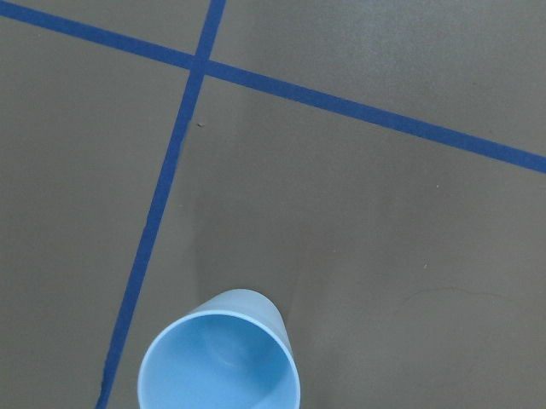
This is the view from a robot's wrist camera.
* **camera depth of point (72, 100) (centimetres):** 26.7
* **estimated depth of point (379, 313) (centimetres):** 26.1
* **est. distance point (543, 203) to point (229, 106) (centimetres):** 21.3
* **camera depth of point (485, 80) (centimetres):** 25.1
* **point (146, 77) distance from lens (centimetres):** 26.3
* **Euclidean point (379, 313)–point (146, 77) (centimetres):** 22.1
